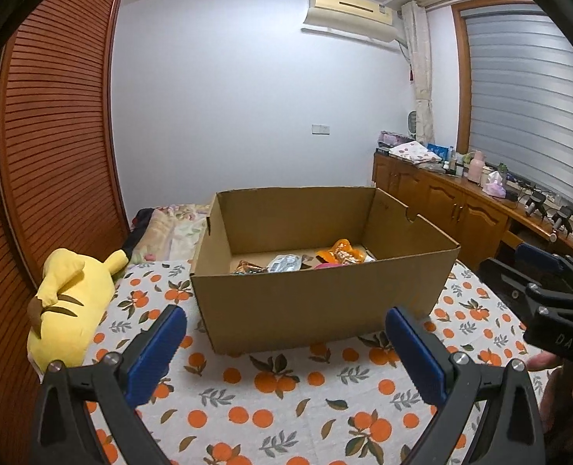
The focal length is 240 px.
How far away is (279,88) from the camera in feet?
5.876

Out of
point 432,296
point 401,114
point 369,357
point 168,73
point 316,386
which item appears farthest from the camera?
point 401,114

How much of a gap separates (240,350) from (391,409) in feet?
0.598

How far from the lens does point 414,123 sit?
197.8cm

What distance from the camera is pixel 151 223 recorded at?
96.4 cm

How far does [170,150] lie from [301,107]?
1.214m

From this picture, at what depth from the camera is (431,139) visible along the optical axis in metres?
1.776

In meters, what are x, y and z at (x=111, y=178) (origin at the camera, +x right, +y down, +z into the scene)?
(-0.870, -0.278, 0.935)

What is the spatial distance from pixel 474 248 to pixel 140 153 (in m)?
2.672

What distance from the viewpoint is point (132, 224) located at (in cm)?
111.9

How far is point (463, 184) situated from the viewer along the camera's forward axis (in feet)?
4.189

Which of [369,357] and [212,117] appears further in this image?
[212,117]

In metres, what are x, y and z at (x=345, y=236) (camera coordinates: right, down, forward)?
(0.119, 0.007, 0.472)

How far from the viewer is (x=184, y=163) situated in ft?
6.273

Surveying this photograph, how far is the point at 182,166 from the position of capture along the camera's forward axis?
6.295 ft

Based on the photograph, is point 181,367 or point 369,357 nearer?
point 181,367

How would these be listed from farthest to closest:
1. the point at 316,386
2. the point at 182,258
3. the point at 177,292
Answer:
1. the point at 182,258
2. the point at 177,292
3. the point at 316,386

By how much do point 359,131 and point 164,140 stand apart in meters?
1.811

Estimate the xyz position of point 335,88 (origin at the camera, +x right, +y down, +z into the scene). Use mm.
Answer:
(445, -1319, 1870)

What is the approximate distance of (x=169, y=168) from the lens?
1.896 m

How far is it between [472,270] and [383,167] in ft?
4.272

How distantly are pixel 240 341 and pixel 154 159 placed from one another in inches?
82.36
